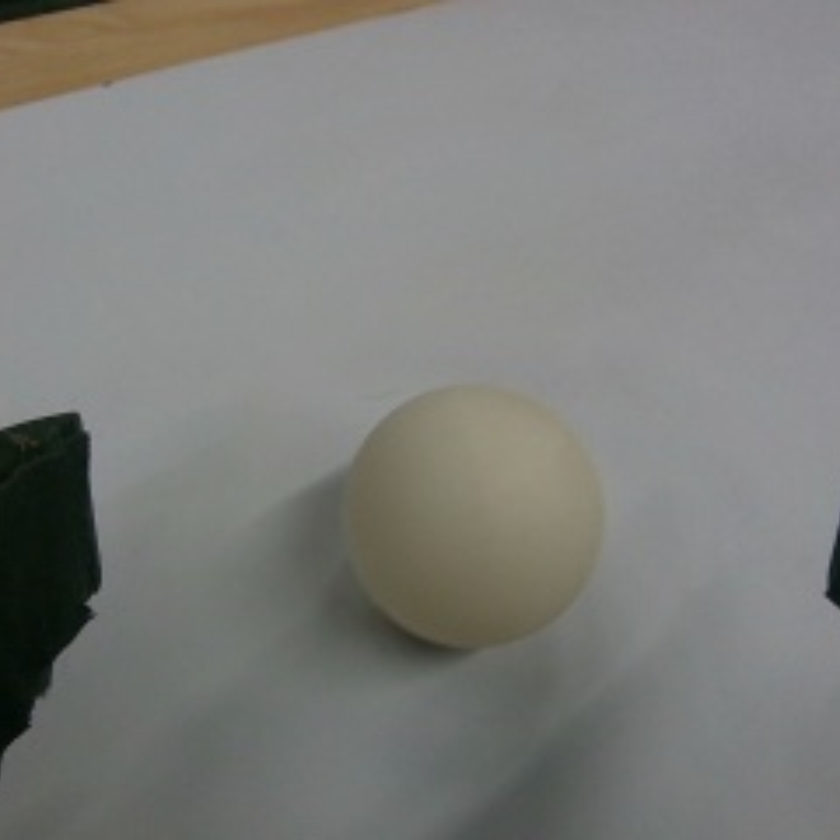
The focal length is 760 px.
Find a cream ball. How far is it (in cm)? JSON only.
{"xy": [474, 516], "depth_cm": 10.2}
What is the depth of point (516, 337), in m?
0.174
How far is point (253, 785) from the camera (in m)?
0.108
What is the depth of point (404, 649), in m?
0.123
